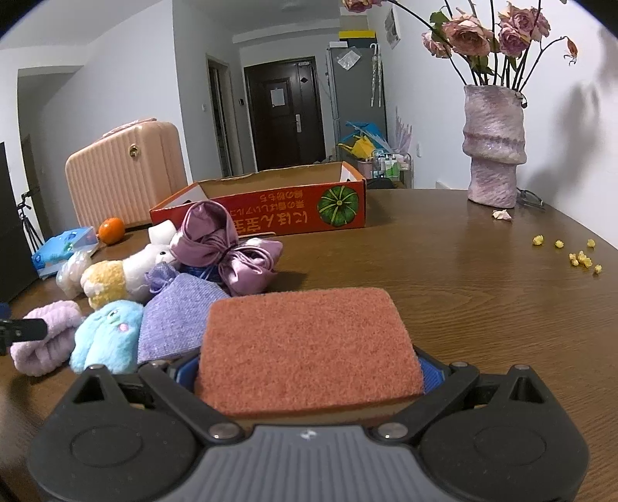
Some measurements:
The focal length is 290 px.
Query: Of the surface at column 204, row 158 and the desk at column 483, row 294, which one is farther from the camera?
Result: I'd go with the surface at column 204, row 158.
Query: Tell me how far into the scene the open red box at column 270, row 210 sits, measured from the camera. (Unit: mm)
Result: I'd say 388 millimeters.
Query: What distance separates the surface at column 223, row 92 from the camera? (Unit: mm)
Result: Close to 3290 millimeters.
